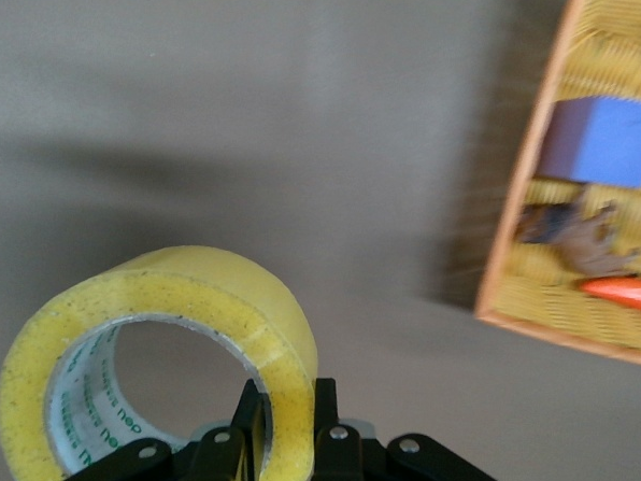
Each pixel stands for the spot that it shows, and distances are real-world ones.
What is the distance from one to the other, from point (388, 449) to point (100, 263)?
0.375 meters

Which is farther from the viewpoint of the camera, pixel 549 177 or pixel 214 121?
pixel 214 121

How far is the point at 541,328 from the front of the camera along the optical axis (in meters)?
0.346

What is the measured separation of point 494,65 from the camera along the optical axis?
36.2 cm

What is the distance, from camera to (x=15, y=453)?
0.451 ft

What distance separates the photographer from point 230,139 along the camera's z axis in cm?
38.1

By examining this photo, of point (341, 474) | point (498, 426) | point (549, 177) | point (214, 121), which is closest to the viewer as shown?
point (341, 474)

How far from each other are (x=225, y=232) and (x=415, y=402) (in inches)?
10.29

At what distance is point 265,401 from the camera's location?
0.141m

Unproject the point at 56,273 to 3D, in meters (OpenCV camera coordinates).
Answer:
(-0.260, 0.033, 0.404)

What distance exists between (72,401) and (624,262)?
431mm

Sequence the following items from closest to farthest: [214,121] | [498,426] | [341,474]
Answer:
[341,474] → [214,121] → [498,426]

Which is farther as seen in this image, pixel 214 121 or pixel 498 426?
pixel 498 426

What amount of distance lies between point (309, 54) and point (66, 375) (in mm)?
318

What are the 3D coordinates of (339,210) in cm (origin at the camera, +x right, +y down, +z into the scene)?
(1.8, -2.8, 39.2)

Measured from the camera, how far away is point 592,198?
384 mm

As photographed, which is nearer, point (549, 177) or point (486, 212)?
point (549, 177)

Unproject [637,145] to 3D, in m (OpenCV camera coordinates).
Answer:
(0.238, -0.071, 0.313)

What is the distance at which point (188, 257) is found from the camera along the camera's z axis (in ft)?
0.474

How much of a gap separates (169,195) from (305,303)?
6.54 inches

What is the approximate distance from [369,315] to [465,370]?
11.5 cm

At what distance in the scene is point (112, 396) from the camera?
0.563 ft

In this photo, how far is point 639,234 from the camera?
39.1 cm
